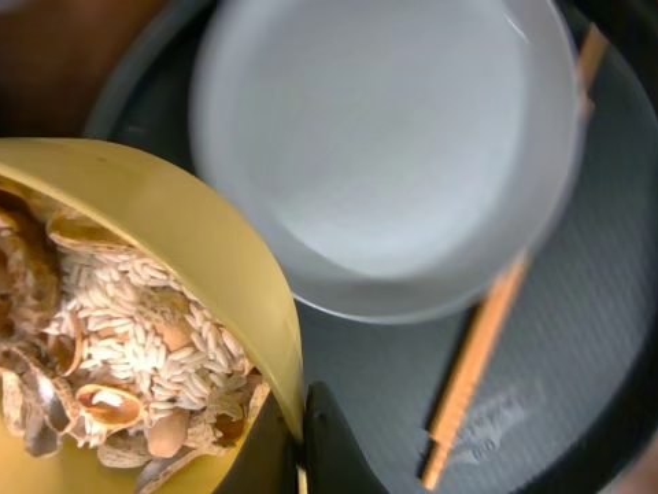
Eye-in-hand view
Input: In this picture, how far from the camera is the spot at (435, 236), in centimetres? Number only.
Output: 24.5
Input: In this picture, how far from the camera is the spot at (144, 39), in centimetres? Number only.
Output: 18.7
Input: In this picture, how far from the camera is the spot at (278, 457), in centimetres? Number only.
Output: 6.3
Input: In this picture, how far from the camera is the spot at (348, 78), in centimetres? Number only.
Output: 22.0
Input: In this picture, how far from the camera is the spot at (23, 301), in centimetres? Number only.
Output: 12.1
Input: In this picture, how far from the camera is the spot at (318, 139), in centimetres? Number only.
Output: 22.2
Input: How far away does the spot at (417, 393) sit from the point where this was shot, in centimetres? Number only.
Output: 26.4
